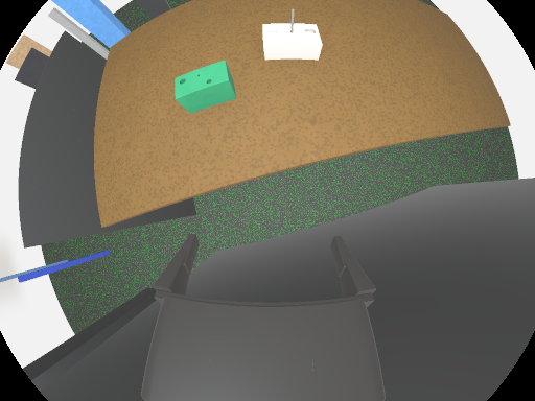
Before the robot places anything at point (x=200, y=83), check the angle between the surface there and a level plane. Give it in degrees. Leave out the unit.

1

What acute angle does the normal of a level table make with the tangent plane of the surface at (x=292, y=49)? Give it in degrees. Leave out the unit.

0

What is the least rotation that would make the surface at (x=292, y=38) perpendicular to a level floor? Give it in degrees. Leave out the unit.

88

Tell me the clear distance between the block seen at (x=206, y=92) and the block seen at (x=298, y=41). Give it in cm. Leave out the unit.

9.2

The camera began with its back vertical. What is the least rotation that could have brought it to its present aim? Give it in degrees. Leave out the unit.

87

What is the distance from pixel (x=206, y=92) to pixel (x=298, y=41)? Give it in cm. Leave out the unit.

22.9

